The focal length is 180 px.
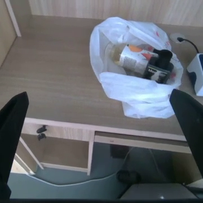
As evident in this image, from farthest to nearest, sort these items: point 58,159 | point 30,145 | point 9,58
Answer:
point 58,159 > point 30,145 > point 9,58

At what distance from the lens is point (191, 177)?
959 millimetres

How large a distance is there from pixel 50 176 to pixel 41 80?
0.742 metres

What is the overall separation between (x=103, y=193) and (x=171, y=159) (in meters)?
0.464

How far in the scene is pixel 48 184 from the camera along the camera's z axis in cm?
105.2

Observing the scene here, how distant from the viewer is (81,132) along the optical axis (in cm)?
56.1

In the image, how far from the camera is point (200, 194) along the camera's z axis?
1.070 metres

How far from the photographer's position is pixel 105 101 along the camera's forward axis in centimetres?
53.2

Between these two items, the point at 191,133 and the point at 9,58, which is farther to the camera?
the point at 9,58

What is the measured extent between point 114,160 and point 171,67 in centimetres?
80.9

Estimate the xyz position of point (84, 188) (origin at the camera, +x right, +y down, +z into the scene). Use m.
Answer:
(-0.101, 0.499, 1.056)

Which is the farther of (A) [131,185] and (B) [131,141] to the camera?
(A) [131,185]

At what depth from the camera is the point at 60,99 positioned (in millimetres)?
521

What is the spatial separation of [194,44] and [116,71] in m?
0.372

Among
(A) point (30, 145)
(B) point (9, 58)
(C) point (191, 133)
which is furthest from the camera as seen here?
(A) point (30, 145)

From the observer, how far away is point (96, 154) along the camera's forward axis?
117.2 centimetres

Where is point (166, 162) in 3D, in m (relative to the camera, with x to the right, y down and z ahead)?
(0.387, 0.374, 1.182)

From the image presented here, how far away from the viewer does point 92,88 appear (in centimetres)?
55.2

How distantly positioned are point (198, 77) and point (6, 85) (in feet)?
1.820

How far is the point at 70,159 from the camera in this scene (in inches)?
40.38

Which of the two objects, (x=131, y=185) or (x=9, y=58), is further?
(x=131, y=185)

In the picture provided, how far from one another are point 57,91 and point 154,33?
1.068 ft

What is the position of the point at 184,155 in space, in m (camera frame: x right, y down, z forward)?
(0.440, 0.293, 1.054)
